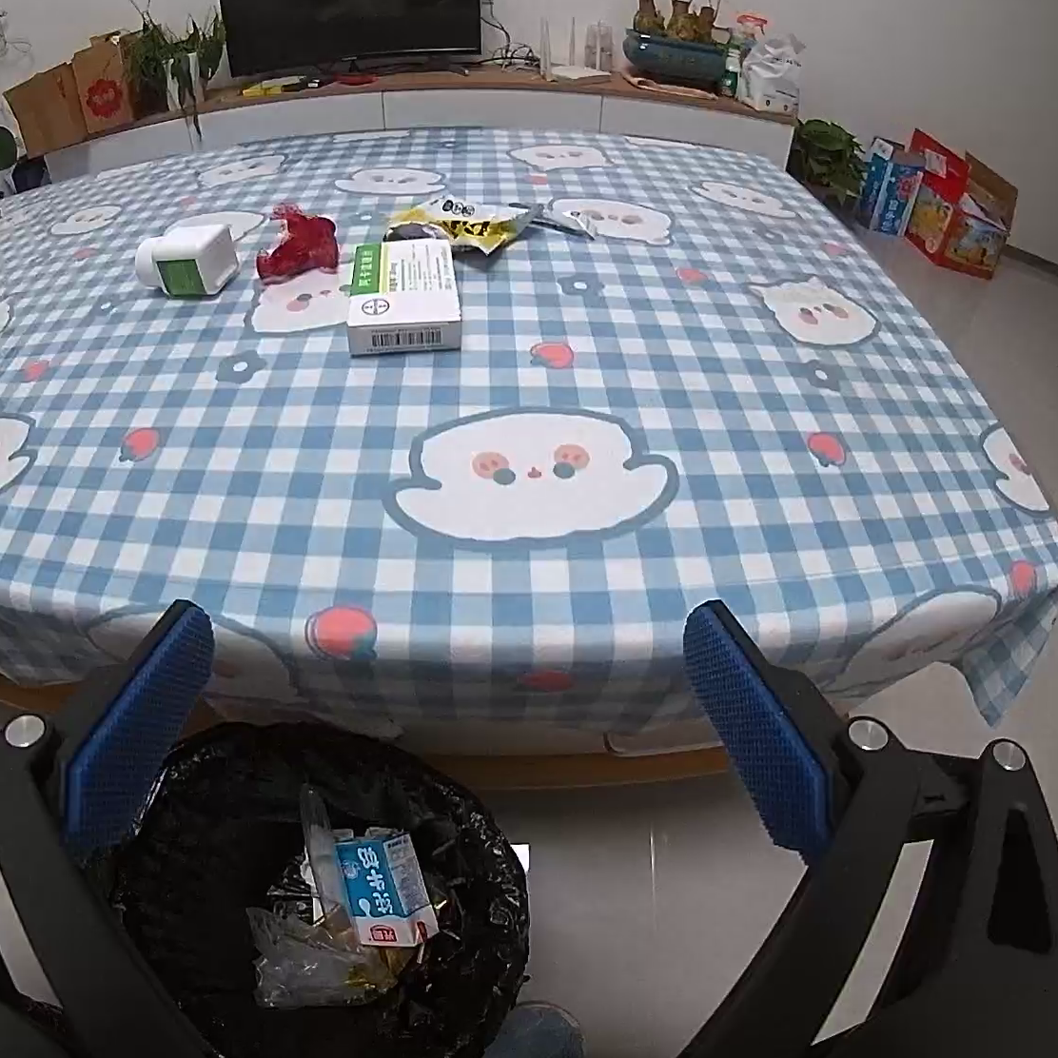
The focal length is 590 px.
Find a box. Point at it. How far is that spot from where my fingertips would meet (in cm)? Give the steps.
Where the fingertips would meet: pixel (459, 608), depth ≈ 12.9 cm
Box: pixel (404, 296), depth ≈ 31.5 cm
Forward = object depth − fingertip depth = 31.5 − 12.9 = 18.6 cm
Right of the fingertips ≈ -2.9 cm
Down from the fingertips ≈ -11.9 cm
Distance = √(forward² + right² + down²) = √(18.6² + (-2.9)² + (-11.9)²) = 22.3 cm
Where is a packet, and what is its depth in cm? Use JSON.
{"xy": [464, 223], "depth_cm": 38.0}
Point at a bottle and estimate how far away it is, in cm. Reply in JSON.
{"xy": [188, 258], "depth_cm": 34.2}
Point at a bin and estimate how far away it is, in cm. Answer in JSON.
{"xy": [326, 884], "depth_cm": 39.2}
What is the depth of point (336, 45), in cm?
132.0
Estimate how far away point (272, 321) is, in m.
0.343
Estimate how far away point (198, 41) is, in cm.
127.5
